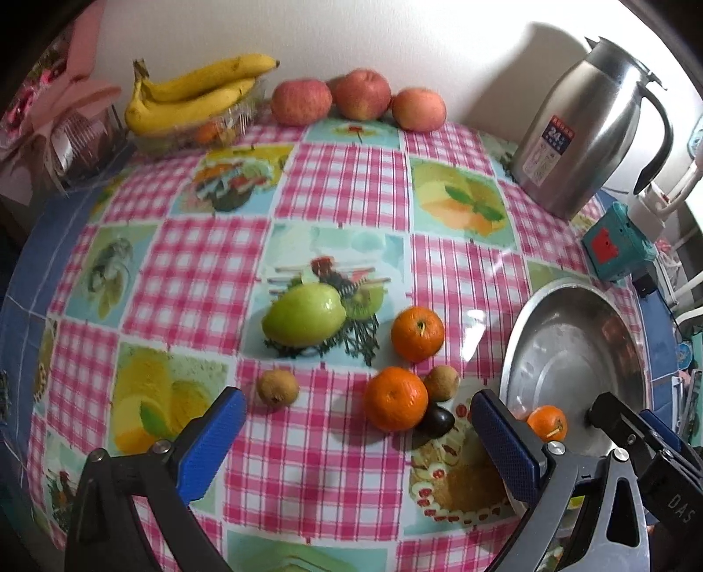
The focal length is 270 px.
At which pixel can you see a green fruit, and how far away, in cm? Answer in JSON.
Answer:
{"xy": [303, 315], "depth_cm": 16.1}

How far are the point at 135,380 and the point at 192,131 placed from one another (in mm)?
289

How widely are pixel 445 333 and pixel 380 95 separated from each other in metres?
0.304

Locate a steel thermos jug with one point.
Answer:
[585,132]

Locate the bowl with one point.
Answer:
(519, 352)

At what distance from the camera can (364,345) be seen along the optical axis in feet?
0.620

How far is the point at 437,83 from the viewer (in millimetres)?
304

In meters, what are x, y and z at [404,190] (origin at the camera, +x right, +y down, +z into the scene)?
(0.053, -0.098, 0.260)

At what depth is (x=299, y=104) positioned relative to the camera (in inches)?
10.85

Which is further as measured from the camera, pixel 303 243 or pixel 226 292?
pixel 303 243

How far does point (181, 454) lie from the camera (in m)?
0.058

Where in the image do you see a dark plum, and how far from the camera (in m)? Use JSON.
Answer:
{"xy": [435, 420], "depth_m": 0.146}

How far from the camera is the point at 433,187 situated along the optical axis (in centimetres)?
26.6

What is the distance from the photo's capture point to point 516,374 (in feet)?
0.595

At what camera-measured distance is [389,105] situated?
0.313 meters

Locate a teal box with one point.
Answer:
(618, 251)

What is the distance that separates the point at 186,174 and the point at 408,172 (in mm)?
259

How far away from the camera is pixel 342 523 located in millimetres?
128

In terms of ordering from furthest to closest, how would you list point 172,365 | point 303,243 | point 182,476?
point 303,243
point 172,365
point 182,476

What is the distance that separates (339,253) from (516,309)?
0.541ft

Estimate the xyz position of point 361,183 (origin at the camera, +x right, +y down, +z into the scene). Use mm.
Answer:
(10, -103, 259)

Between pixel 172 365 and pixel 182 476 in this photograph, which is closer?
pixel 182 476
